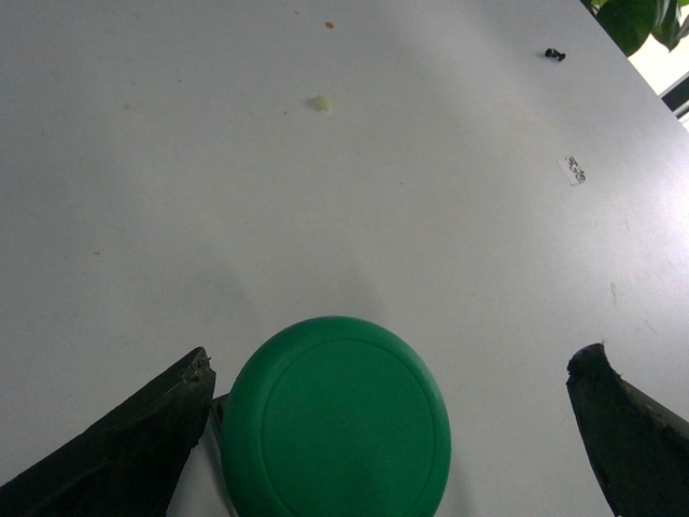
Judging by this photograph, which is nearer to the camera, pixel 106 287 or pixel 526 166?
pixel 106 287

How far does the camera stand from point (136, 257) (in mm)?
146

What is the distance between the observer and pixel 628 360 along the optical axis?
0.217m

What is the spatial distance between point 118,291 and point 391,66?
0.192 meters

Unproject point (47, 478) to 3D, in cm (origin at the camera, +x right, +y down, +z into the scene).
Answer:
(-4.3, 3.0, 6.1)

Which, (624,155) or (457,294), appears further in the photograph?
(624,155)

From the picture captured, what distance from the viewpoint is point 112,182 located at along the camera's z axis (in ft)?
0.505

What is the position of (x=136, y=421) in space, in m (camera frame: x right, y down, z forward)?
(-0.036, 0.026, 0.072)

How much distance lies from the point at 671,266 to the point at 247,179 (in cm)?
26.5

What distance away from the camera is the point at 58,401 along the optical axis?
4.83 inches

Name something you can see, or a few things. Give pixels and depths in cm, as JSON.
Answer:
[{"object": "small black screw", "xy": [554, 55], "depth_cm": 33.0}, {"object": "green button", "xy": [336, 421], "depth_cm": 7.8}, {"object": "sticker", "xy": [573, 168], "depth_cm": 27.5}, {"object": "white table", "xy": [324, 194], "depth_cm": 18.8}]

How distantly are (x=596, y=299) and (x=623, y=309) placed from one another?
0.066 feet

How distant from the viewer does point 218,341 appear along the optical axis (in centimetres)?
14.5

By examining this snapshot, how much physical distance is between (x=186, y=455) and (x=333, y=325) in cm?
4.1

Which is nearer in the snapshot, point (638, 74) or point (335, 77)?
point (335, 77)

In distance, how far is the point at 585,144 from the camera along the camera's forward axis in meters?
0.293

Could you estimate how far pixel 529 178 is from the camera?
0.825ft

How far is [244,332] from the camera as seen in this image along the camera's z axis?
15.0 centimetres
